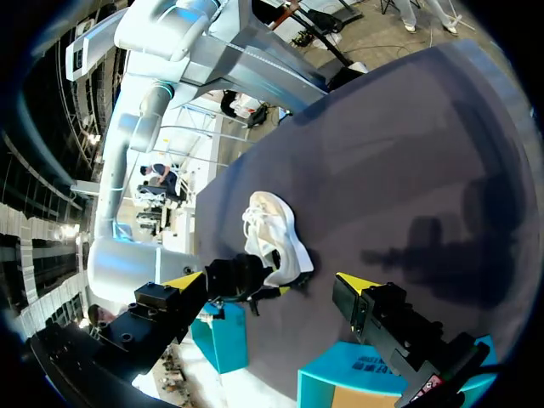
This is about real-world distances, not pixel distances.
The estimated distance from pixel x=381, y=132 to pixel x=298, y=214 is 29 centimetres.
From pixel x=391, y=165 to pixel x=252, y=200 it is 38 centimetres.
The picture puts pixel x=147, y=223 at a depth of 526 centimetres.
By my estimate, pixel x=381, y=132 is 31 centimetres from the camera.
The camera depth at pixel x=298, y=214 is 47 centimetres.
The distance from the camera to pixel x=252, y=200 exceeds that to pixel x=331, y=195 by 12 centimetres.
